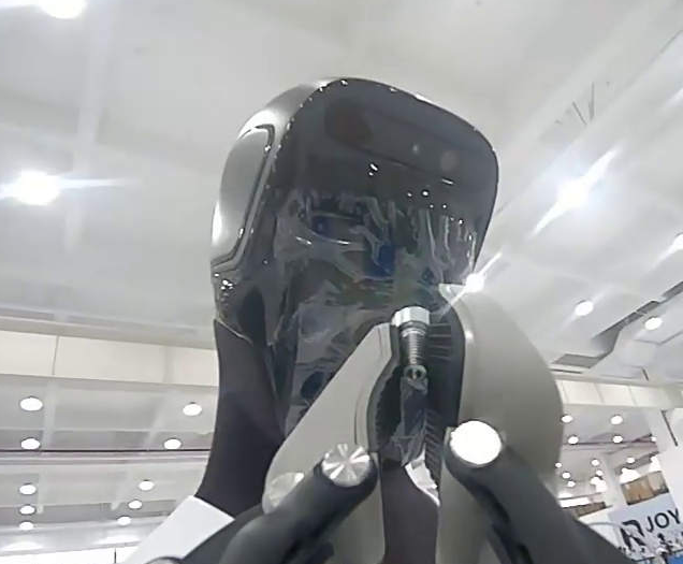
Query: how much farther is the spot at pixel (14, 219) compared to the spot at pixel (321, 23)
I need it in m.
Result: 0.59 m.
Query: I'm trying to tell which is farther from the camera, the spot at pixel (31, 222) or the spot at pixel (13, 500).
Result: The spot at pixel (13, 500).
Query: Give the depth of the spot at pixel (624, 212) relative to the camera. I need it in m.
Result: 4.86 m.
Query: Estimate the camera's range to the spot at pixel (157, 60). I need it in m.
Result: 3.70 m.
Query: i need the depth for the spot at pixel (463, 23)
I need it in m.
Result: 3.81 m.
